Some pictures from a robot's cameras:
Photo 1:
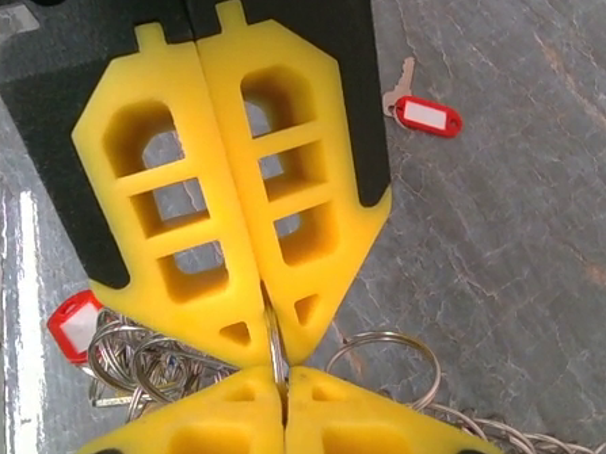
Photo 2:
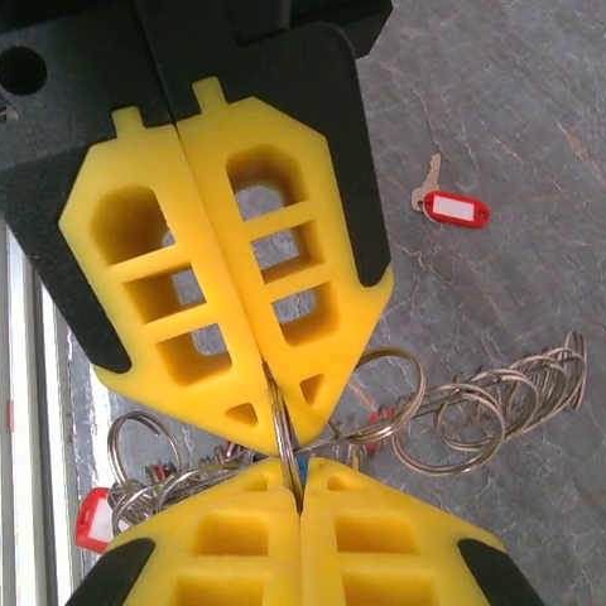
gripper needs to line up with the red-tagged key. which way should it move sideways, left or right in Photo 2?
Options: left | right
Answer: right
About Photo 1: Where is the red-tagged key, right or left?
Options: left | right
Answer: right
